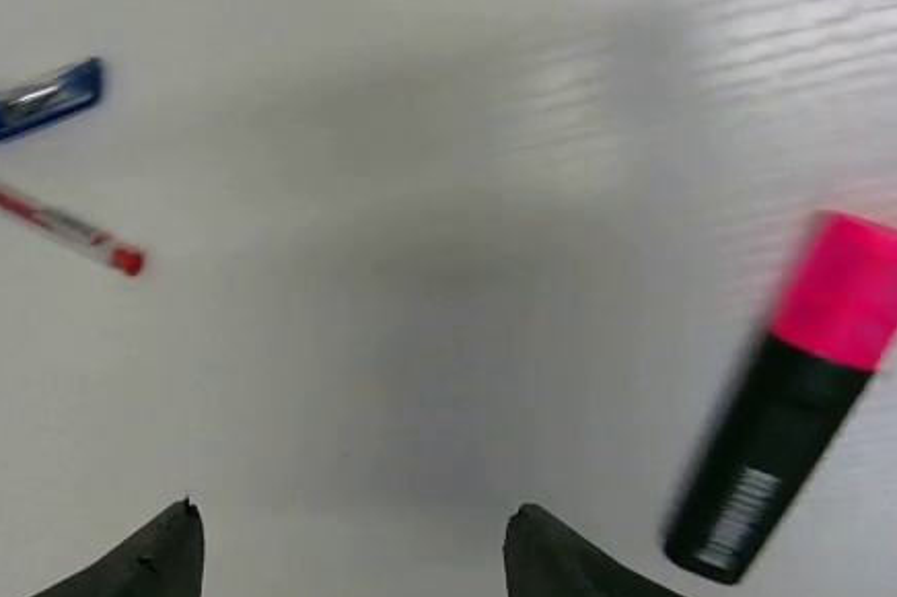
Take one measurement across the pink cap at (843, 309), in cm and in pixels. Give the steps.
True span ~ 3.3 cm
Endpoints: (819, 356), (887, 227)
Apparent span = sqrt((887 - 819)**2 + (356 - 227)**2) = 146 px
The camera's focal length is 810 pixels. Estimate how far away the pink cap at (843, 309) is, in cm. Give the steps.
Depth = focal length * true span / apparent span = 810 * 3.3 / 146 = 18.3 cm
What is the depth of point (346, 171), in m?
0.23
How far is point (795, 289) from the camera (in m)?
0.20
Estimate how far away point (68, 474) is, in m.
0.30
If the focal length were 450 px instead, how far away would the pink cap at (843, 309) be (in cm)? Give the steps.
Depth = focal length * true span / apparent span = 450 * 3.3 / 146 = 10.2 cm
